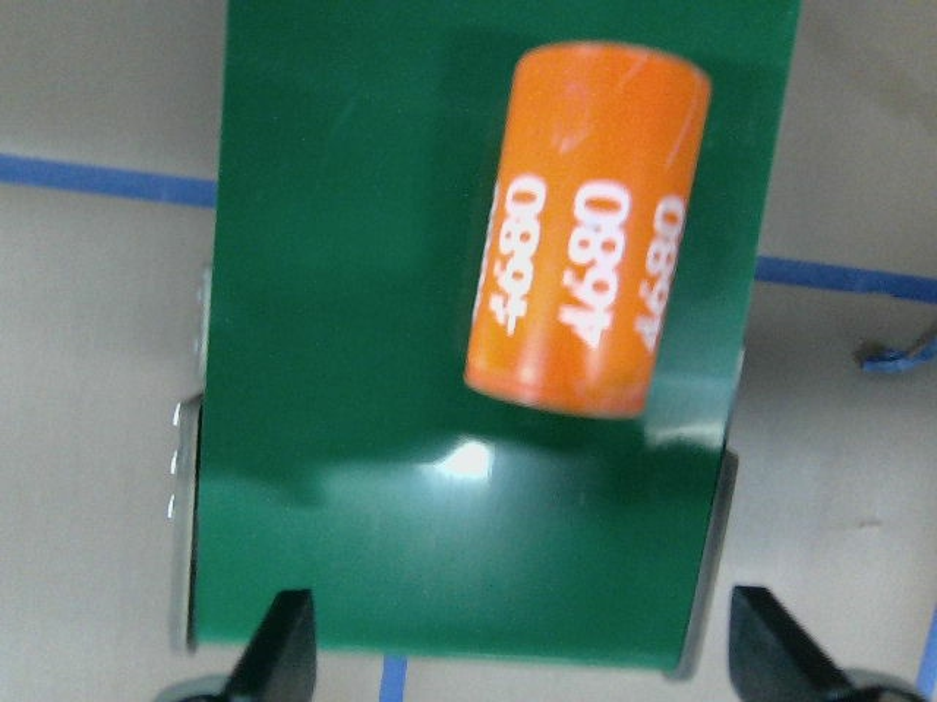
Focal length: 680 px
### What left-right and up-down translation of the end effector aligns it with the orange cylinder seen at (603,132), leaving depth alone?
1.7 cm to the right / 10.8 cm up

